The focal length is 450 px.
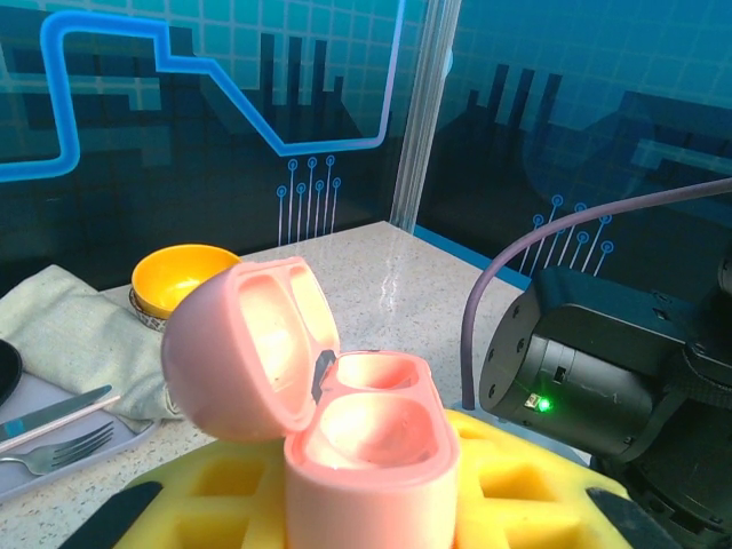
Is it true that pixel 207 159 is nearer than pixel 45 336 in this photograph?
No

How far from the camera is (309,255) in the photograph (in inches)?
26.92

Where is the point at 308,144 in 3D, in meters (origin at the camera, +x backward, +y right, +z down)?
(-0.667, -0.087, -0.194)

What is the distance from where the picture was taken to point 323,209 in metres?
0.744

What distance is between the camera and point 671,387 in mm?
165

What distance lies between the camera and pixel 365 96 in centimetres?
70.5

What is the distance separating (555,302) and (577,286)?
17mm

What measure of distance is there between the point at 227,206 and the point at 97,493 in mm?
389

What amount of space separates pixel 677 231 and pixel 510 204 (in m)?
0.239

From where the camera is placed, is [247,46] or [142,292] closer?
[142,292]

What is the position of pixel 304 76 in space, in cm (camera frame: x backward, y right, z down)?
(-61.3, -8.4, -27.3)

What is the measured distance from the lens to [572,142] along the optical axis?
64.0 centimetres

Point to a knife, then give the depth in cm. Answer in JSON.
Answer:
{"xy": [52, 412], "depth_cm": 35.5}

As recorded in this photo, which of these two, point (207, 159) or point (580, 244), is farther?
point (580, 244)

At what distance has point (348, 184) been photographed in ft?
2.497

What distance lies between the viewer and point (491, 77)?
70.0cm

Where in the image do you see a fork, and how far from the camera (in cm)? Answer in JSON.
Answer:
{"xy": [57, 452], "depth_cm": 32.9}

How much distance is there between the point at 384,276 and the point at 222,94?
32.5 cm

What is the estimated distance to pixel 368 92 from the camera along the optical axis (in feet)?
2.316

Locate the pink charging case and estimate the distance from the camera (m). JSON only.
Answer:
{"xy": [343, 423], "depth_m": 0.068}
